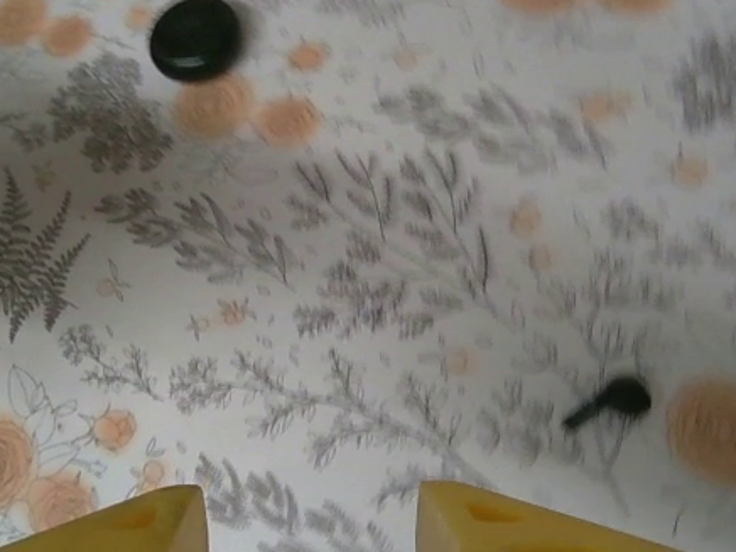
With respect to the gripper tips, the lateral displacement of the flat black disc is 53mm left.
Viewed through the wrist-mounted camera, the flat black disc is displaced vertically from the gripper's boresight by 34mm up.
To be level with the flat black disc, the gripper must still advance 271mm.
